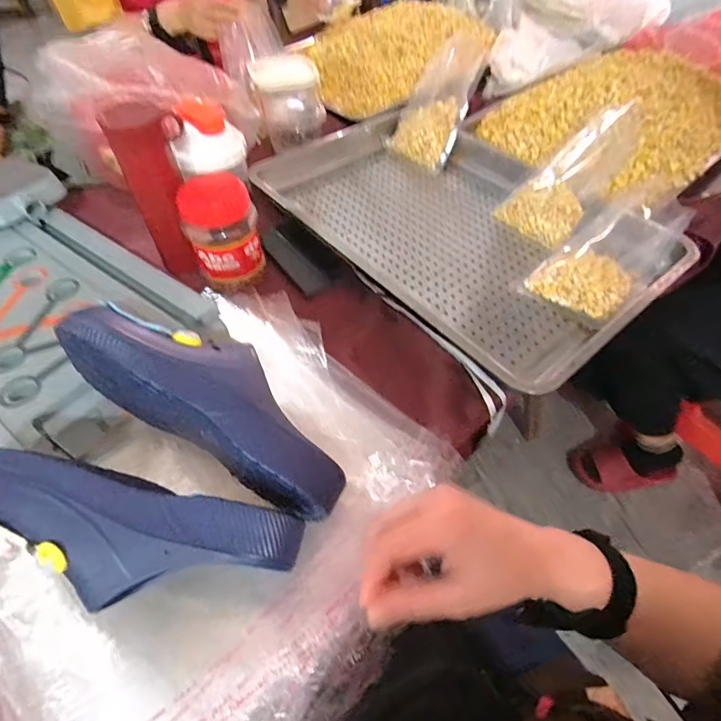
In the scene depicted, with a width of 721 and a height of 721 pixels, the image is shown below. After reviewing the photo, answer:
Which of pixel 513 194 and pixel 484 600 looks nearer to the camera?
pixel 484 600

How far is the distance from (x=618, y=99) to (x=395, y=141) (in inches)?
15.54

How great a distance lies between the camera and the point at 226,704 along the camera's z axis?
0.328 metres

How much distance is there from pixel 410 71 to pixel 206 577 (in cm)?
104.6

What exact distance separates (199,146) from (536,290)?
494mm

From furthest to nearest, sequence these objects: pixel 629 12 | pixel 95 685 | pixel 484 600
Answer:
1. pixel 629 12
2. pixel 95 685
3. pixel 484 600

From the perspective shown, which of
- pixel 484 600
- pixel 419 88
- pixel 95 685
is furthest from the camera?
pixel 419 88

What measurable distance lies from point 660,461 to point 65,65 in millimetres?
1496

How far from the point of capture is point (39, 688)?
0.328m

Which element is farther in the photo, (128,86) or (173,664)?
(128,86)

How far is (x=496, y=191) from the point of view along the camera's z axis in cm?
78.6

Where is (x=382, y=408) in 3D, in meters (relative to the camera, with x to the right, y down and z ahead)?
(0.024, 0.053, 0.494)

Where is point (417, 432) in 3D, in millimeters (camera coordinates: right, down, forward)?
(60, 76, 471)

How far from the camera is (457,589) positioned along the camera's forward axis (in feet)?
0.928

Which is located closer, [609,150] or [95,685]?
[95,685]

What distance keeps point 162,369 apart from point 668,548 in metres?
1.345

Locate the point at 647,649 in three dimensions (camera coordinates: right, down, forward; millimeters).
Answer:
(220, 222, 344)

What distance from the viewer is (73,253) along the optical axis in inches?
23.73

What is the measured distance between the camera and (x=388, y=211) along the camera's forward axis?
0.767 metres

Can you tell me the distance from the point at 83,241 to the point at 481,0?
86.50 inches

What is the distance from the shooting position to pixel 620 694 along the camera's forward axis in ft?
1.479

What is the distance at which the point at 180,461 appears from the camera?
0.455 m

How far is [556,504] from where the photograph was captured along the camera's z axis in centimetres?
126.5
